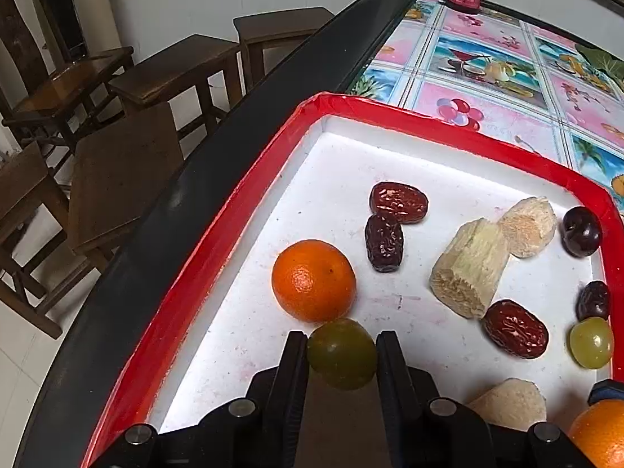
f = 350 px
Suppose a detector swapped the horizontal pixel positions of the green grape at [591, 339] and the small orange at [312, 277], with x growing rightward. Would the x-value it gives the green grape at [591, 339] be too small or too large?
too small
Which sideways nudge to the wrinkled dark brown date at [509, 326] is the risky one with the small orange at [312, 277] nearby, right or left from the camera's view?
left
